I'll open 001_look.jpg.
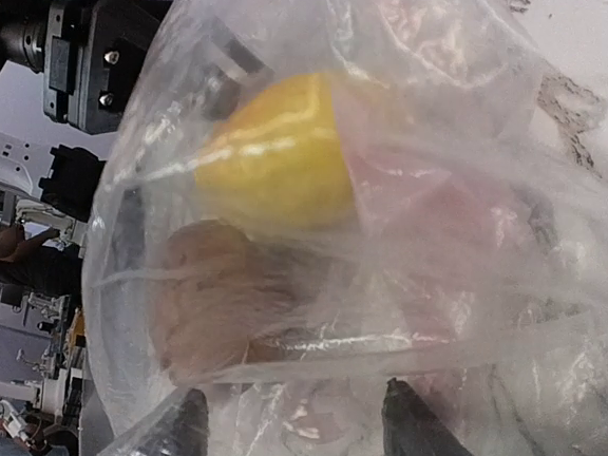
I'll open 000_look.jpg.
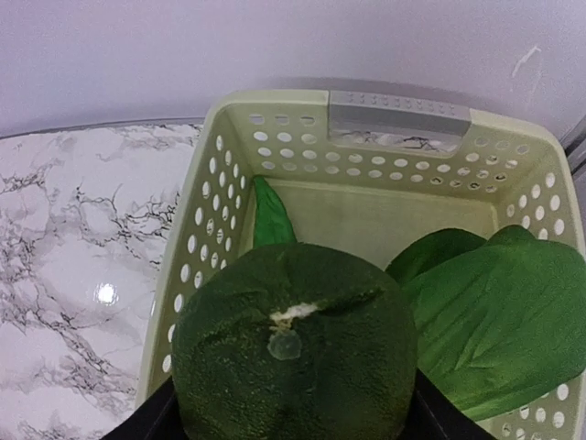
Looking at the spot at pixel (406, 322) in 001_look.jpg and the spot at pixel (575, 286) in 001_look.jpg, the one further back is the spot at pixel (406, 322) in 001_look.jpg.
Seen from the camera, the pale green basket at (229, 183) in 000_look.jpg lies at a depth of 7.4 inches.
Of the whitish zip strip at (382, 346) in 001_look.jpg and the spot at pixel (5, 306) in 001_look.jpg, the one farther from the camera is the spot at pixel (5, 306) in 001_look.jpg.
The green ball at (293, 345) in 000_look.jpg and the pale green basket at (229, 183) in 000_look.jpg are 5.4 inches apart.
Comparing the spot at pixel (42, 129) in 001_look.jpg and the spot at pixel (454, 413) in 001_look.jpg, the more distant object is the spot at pixel (42, 129) in 001_look.jpg.
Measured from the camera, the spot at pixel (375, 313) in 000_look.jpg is 2.7 inches away.
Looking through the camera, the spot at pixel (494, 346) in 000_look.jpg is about 4.2 inches away.
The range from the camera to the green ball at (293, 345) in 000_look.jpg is 2.5 inches.
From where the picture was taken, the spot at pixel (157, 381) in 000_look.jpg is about 4.7 inches away.
